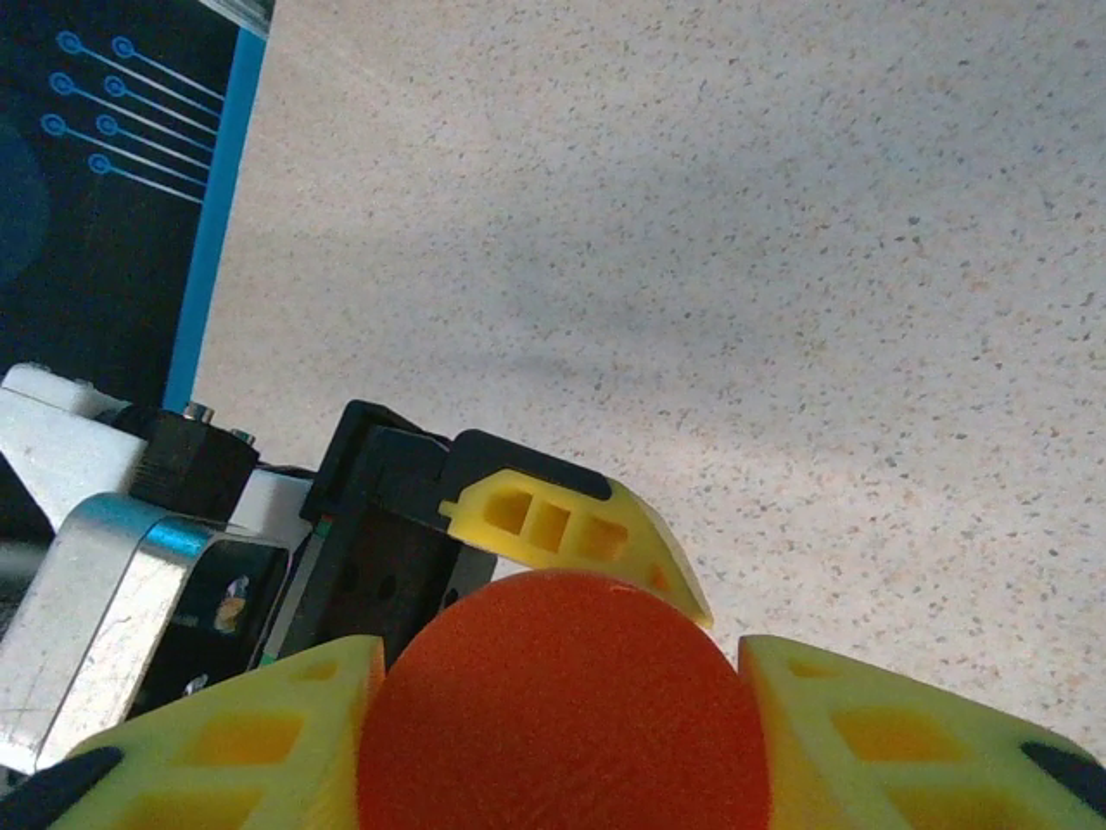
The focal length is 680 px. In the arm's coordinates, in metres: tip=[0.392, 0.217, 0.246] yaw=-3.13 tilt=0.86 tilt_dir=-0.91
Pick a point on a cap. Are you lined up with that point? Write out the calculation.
Cap: at (553, 761)
Going straight down, the gripper lands at: (565, 673)
Gap right in the image ≈ 0.006 m
Gap up in the image ≈ -0.008 m
Image right, in the arm's axes = (cos(yaw), sin(yaw)) = (cos(-3.13), sin(-3.13)) = (-1.000, -0.012)
Image up, in the arm's axes = (-sin(yaw), cos(yaw)) = (0.012, -1.000)
Move = gap right × image right + gap up × image up = 0.006 × (-1.000, -0.012) + (-0.008) × (0.012, -1.000) = (-0.006, 0.008) m
Target = tip + move = (0.392, 0.217) + (-0.006, 0.008) = (0.386, 0.225) m
Distance to move = √((-0.006)² + 0.008²) = 0.010 m
Lined up (within 0.02 m)? 0.010 < 0.02, so yes
